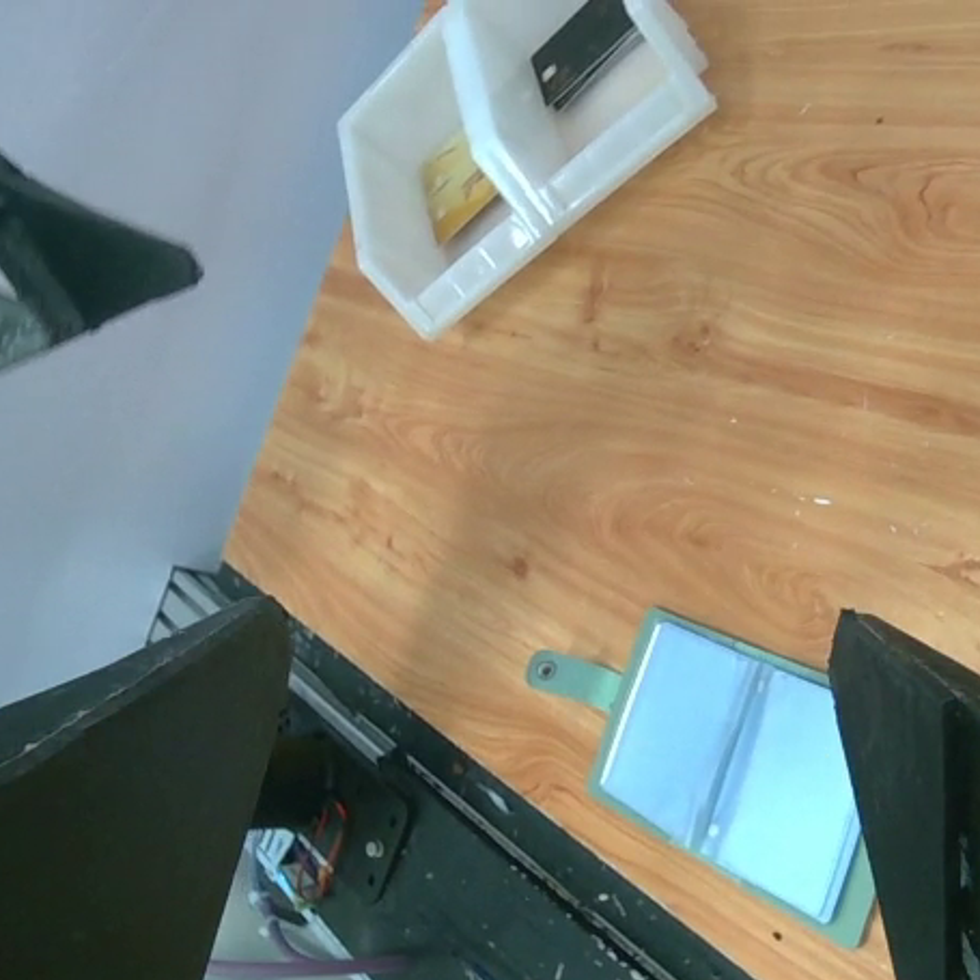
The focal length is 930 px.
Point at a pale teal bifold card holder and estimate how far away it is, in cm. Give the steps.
Pixel: (718, 770)
Opposite edges: (672, 841), (780, 658)
Size in pixels = √((780 - 672)² + (841 - 658)²) = 212 px
Physical size ≈ 10.4 cm
Distance = focal length · physical size / size in pixels = 930 · 10.4 / 212 = 45.6 cm
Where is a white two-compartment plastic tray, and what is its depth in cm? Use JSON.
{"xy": [483, 63], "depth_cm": 58.6}
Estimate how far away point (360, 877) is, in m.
0.582
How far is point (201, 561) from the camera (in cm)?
85.4
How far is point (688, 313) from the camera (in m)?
0.520
